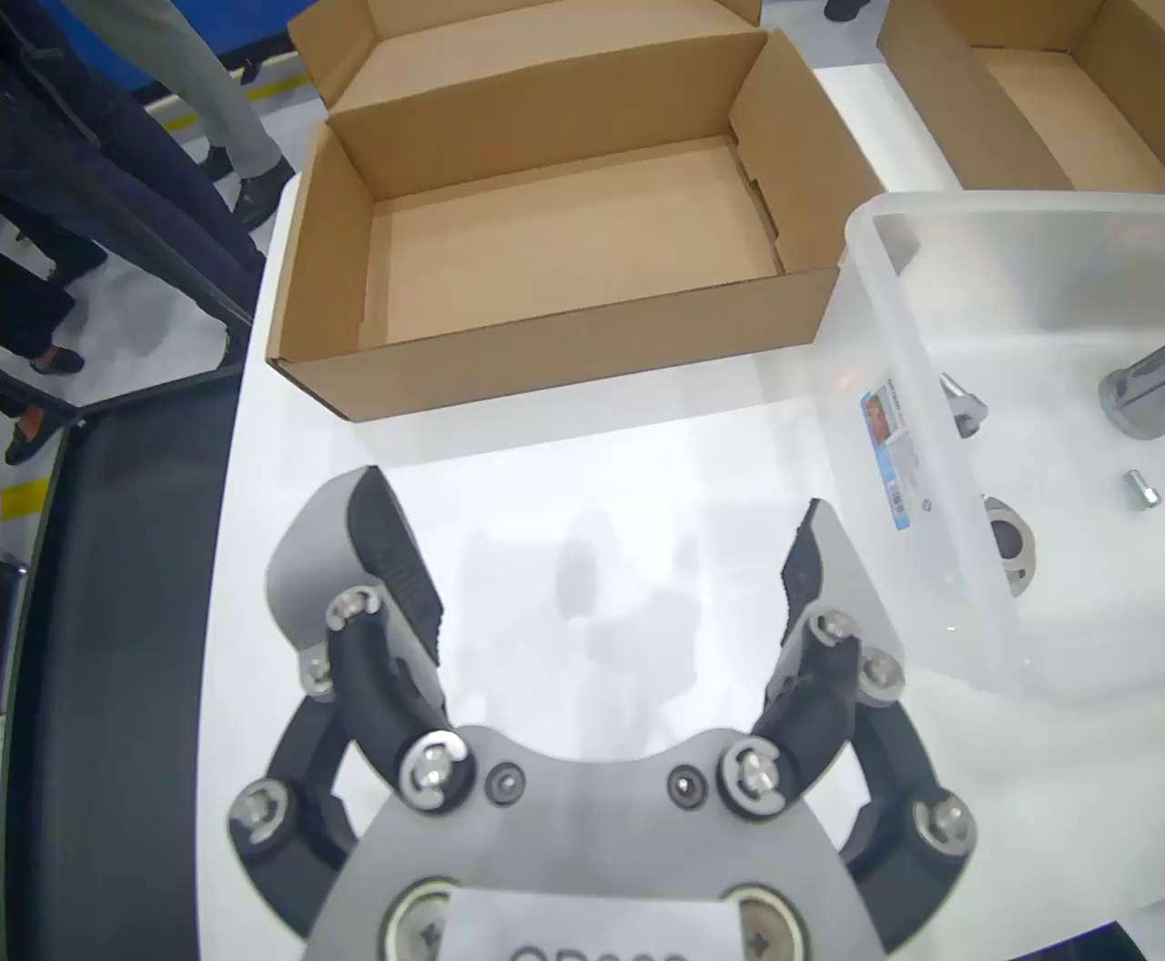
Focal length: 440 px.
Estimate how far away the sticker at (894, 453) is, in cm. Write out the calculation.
True span ~ 5.4 cm
Opposite edges: (875, 388), (913, 514)
Span in pixels = sqrt((913 - 875)**2 + (514 - 388)**2) = 132 px
Distance = focal length * true span / span in pixels = 440 * 5.4 / 132 = 18.0 cm
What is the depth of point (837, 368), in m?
0.21
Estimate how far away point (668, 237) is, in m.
0.29
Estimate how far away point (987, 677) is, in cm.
13.0
